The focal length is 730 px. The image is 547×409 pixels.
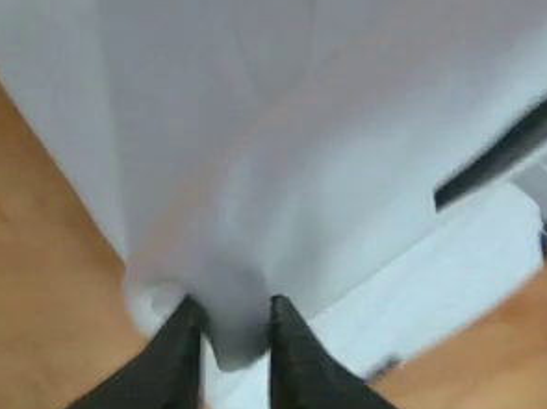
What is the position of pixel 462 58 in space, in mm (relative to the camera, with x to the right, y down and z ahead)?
(46, -36, 179)

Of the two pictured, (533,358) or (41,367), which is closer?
(41,367)

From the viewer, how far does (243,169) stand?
0.512 ft

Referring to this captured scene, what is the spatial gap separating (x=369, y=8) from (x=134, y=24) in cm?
8.6

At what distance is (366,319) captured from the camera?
0.271 meters

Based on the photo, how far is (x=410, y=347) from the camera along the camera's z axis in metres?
0.296

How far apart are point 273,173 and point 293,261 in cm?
2.0

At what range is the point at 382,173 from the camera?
16.9 cm

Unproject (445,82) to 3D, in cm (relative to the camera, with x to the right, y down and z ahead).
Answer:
(4.1, -2.9, 17.6)

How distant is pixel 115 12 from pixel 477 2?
0.364ft

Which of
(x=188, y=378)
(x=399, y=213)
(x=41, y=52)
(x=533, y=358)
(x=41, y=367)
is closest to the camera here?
(x=188, y=378)

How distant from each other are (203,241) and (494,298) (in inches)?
7.86

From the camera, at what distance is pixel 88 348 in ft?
0.911

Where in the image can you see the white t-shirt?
(340,41)

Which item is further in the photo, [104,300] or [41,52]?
[104,300]

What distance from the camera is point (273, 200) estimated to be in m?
0.154

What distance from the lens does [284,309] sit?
13.0cm

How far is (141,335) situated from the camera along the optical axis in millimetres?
286
